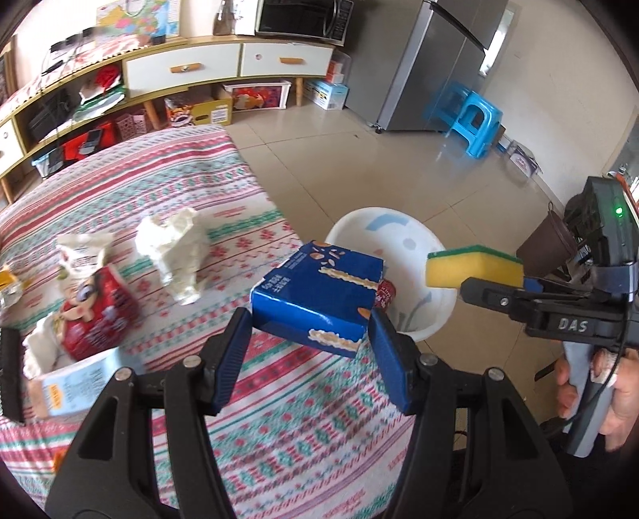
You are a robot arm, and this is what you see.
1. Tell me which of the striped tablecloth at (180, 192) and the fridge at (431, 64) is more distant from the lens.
the fridge
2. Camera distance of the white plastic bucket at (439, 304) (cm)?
29.8 centimeters
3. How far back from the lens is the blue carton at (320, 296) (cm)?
11.6 centimeters
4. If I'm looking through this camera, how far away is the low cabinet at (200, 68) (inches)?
27.8 inches
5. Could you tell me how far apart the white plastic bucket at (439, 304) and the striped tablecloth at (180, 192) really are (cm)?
36.7 centimeters
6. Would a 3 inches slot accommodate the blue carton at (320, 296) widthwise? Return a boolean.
true
